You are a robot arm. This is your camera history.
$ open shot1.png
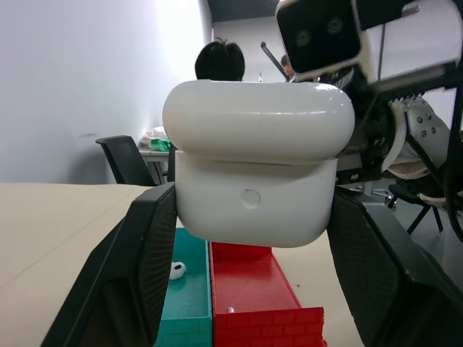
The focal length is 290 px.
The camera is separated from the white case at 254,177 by 8.6 centimetres.
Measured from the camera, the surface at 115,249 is 6.4 centimetres away.
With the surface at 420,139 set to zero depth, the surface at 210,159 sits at -13.6 centimetres.
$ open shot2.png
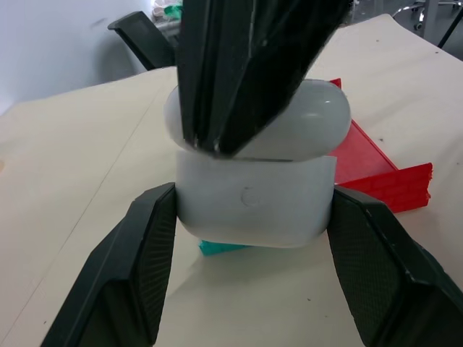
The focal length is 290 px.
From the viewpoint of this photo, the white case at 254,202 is 8.4 centimetres away.
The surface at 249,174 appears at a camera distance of 8.3 centimetres.
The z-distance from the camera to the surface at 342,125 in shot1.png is 7.6 centimetres.
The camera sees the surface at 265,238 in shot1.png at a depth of 8.9 centimetres.
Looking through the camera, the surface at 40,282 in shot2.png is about 23.6 centimetres away.
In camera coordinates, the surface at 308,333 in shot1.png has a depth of 19.5 centimetres.
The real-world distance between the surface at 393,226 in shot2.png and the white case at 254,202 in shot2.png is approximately 3.6 centimetres.
